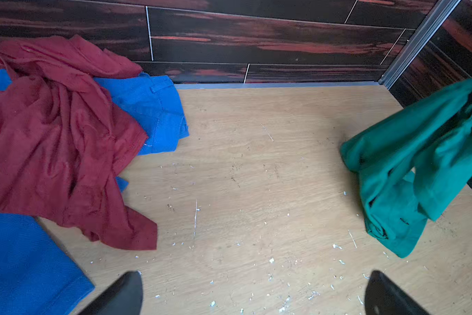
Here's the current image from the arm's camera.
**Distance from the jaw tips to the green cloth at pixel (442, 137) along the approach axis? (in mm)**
240 mm

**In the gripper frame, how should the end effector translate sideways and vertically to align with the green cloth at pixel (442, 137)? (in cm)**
28.8 cm right, 4.8 cm down

